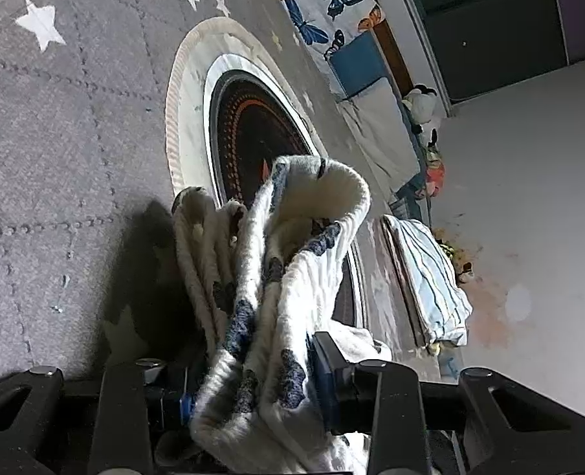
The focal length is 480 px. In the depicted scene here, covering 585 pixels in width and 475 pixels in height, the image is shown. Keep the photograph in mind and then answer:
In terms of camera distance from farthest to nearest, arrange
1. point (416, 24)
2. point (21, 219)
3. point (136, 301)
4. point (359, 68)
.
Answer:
point (416, 24) > point (359, 68) > point (136, 301) > point (21, 219)

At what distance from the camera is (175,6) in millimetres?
221

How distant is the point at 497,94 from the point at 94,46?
346.6 centimetres

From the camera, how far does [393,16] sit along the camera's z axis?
258.8 centimetres

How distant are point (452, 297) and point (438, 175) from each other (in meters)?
2.184

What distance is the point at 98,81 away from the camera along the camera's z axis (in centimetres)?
14.6

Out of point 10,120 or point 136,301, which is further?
point 136,301

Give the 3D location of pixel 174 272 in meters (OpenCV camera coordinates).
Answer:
(-0.039, 0.012, 0.156)

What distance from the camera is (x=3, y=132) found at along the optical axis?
103 millimetres

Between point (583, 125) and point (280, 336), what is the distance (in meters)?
3.150

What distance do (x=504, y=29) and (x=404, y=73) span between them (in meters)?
0.918

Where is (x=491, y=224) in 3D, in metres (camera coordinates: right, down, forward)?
(1.108, -0.070, 2.527)

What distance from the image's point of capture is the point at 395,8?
100.76 inches

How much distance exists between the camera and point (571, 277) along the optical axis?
209.3cm

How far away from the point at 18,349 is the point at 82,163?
6.1 centimetres

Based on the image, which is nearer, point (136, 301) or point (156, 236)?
point (136, 301)

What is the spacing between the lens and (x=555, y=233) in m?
2.278

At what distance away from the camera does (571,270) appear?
2.113 metres

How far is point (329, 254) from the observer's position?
0.143 meters

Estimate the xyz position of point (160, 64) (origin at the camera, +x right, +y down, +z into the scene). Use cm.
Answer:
(-5.6, -7.4, 19.2)

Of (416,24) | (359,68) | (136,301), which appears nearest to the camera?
(136,301)

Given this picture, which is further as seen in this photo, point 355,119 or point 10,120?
point 355,119

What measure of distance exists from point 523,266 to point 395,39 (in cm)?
150.2
